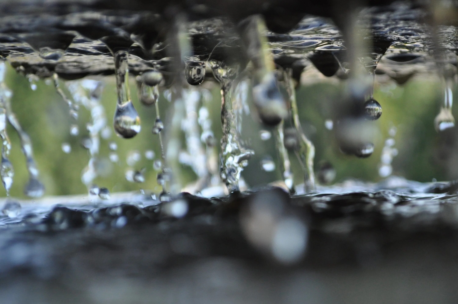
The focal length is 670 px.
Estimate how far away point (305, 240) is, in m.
0.10
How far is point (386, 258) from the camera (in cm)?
8.9
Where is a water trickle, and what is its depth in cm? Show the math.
Pixel: (229, 130)
Endpoints: (222, 63), (236, 190)
Apparent size = √((236 - 222)² + (190 - 63)²) = 128 px
Physical size ≈ 2.6 cm
Distance = focal length × physical size / apparent size = 670 × 2.6 / 128 = 13.6 cm
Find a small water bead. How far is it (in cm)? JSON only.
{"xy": [126, 120], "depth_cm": 11.3}
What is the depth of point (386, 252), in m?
0.09
